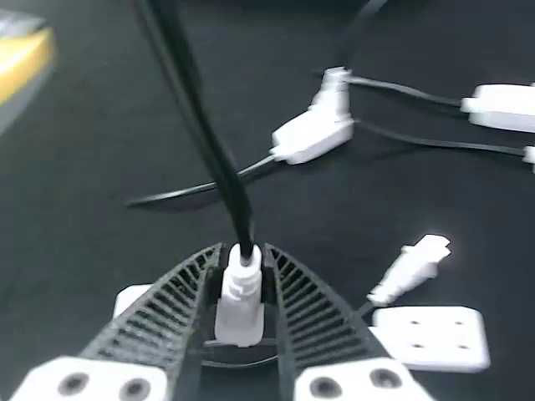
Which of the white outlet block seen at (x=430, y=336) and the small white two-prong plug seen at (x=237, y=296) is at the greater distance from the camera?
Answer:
The white outlet block.
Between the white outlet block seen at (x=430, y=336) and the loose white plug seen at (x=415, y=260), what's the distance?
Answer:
Roughly 0.046 metres.
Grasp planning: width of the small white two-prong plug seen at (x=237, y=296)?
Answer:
Roughly 0.013 metres.
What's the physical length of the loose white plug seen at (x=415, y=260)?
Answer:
Roughly 0.056 metres.
